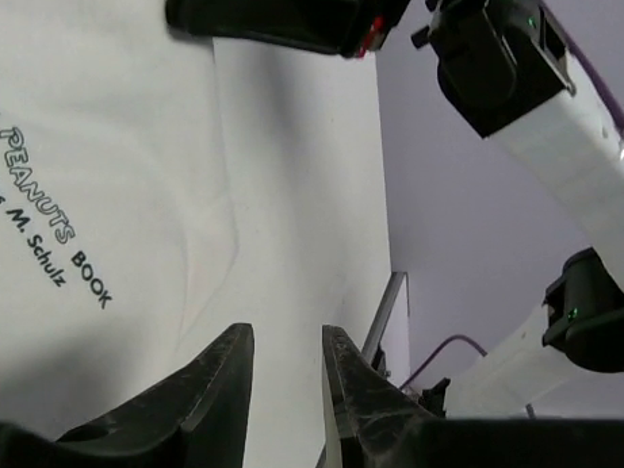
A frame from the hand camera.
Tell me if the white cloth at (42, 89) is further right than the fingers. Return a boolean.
False

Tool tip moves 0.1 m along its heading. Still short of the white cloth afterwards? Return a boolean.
False

